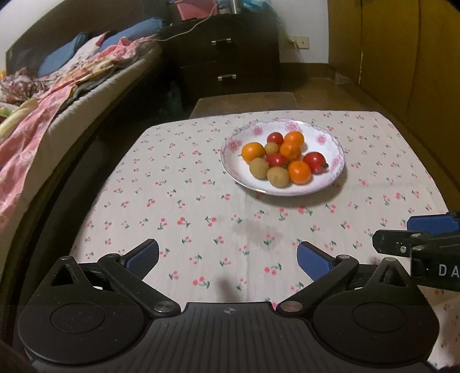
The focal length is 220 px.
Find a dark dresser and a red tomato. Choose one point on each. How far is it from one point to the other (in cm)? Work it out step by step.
Dark dresser: pixel (230, 53), depth ≈ 90.9 cm
Red tomato: pixel (315, 159), depth ≈ 28.6 cm
Offset in the image plane ≈ 66.0 cm
Depth offset = 90.9 − 28.6 = 62.3 cm
Straight-line distance = √(offset in the image plane² + depth offset²) = √(66.0² + 62.3²) = 90.8 cm
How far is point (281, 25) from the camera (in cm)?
108.3
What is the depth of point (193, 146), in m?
0.41
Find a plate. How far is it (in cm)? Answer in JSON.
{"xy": [318, 140], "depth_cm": 33.7}
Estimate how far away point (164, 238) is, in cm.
26.9
